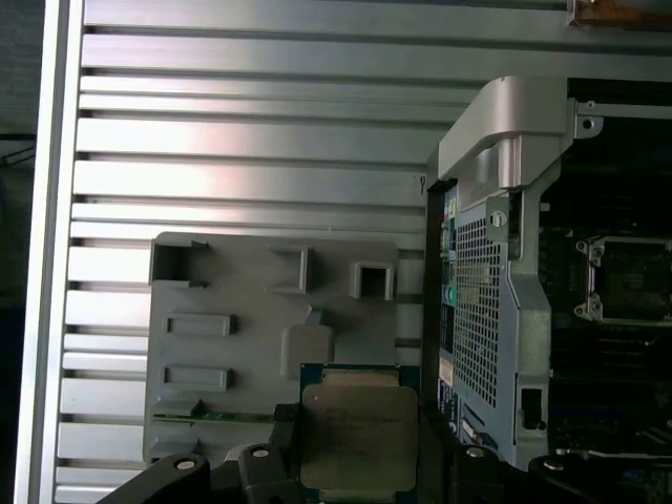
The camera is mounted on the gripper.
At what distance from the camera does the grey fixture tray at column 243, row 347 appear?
around 36.8 cm

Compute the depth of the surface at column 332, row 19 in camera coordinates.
around 38.8 cm

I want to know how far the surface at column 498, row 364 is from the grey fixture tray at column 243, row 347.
around 22.0 cm

